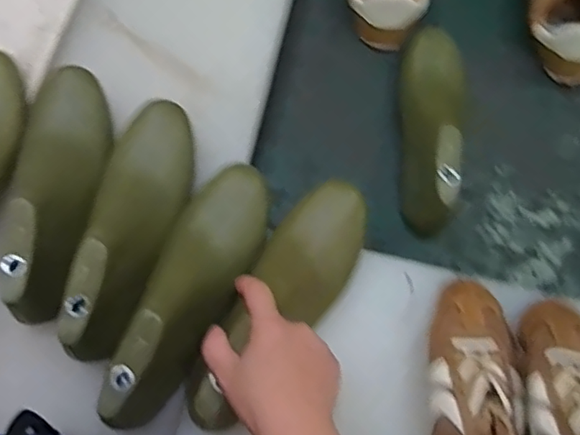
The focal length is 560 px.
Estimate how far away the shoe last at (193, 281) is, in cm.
48.0
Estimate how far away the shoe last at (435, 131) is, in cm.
60.8
